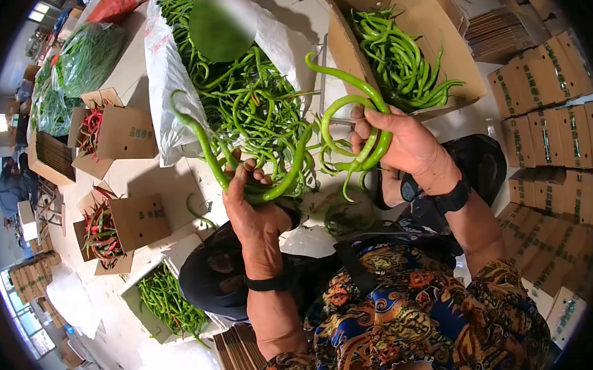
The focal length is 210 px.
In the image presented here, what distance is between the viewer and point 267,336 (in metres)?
0.286

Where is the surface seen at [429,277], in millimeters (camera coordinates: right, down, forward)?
(207, 144, 249)

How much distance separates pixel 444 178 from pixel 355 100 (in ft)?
0.530

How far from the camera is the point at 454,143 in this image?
34.1 cm

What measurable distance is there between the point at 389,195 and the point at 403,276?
0.355m

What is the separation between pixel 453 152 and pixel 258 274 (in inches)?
16.38

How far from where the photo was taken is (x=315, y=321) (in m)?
0.350

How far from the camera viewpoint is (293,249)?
64.0 centimetres

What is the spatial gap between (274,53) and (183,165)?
1.822 feet

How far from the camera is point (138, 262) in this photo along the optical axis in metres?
0.879

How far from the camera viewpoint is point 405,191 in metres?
0.524

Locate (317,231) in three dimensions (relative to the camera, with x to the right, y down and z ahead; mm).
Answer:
(75, 162, 714)

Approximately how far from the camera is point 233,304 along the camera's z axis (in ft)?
0.963

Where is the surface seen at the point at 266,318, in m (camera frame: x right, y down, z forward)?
(-0.050, 0.222, 0.287)

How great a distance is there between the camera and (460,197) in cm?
22.4

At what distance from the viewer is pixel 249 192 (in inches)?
12.09

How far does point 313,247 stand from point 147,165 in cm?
80.3
